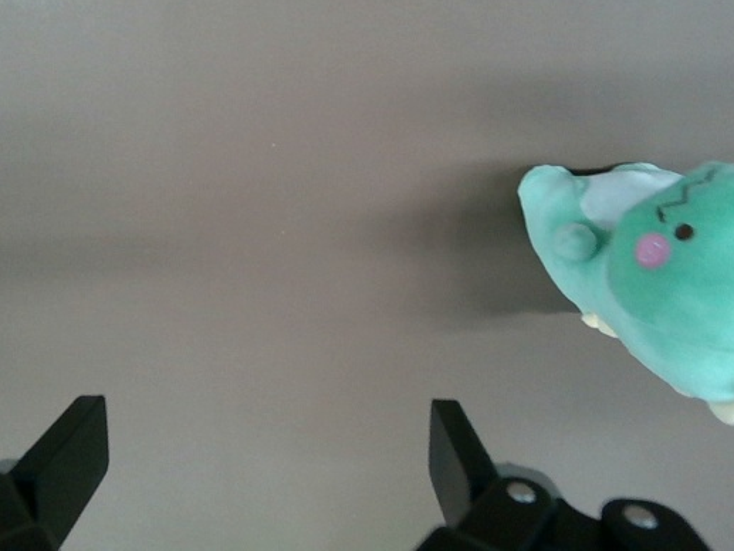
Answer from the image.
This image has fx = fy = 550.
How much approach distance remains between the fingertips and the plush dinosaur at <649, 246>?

About 110 millimeters along the axis.

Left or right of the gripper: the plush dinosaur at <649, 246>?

Easy: right.

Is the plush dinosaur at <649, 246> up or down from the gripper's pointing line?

Move up.

